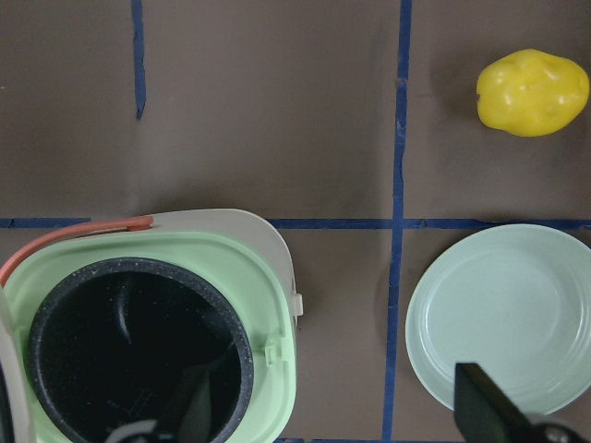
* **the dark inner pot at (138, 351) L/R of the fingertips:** left
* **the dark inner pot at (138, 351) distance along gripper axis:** 20.5 cm
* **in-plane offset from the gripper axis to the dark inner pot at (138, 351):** left: 15.0 cm and down: 7.3 cm
